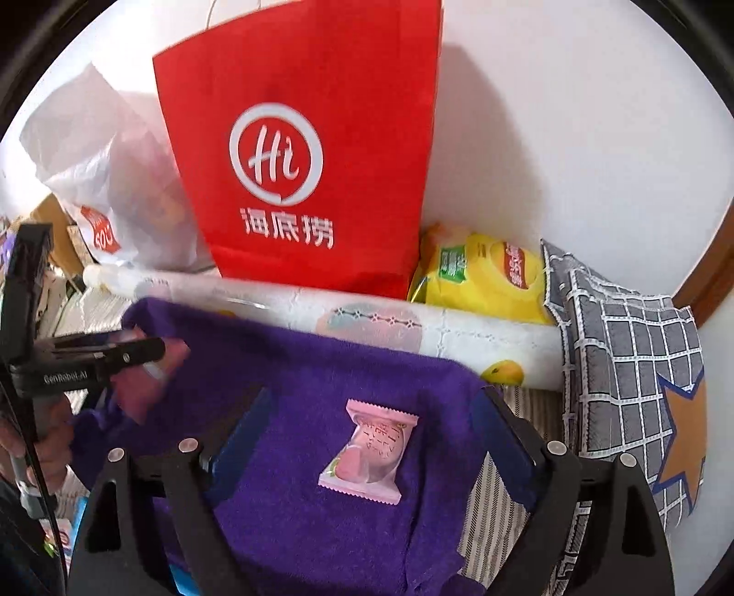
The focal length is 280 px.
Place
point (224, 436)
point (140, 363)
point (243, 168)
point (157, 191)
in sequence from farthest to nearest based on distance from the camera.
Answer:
point (157, 191), point (243, 168), point (140, 363), point (224, 436)

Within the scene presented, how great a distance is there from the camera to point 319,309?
22.4 cm

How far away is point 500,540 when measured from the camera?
0.145 metres

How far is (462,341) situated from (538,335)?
0.074 metres

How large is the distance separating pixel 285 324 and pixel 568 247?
332 millimetres

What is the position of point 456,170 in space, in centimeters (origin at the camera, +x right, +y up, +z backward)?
(8.6, 14.7, -25.8)

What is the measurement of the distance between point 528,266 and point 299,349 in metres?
0.244

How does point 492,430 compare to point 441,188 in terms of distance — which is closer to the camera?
point 492,430

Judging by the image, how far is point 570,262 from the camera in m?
0.200

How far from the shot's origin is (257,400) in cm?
9.3

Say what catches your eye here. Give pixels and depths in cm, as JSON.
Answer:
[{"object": "yellow chip bag", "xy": [482, 275], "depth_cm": 25.5}, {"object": "small pink wrapped snack", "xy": [367, 452], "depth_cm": 16.9}, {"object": "red paper bag", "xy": [298, 151], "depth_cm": 16.8}, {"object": "patterned roll", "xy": [367, 321], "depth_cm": 22.0}, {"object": "purple towel", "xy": [294, 367], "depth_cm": 22.6}]

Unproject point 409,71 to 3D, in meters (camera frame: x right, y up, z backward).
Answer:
(0.019, 0.127, -0.109)

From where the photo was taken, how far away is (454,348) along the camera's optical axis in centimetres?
21.3

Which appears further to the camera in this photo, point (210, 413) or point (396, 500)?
point (210, 413)

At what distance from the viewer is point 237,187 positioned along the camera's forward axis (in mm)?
203

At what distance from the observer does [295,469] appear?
0.579ft

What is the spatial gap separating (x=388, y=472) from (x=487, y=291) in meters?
0.177

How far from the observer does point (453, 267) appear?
256 millimetres
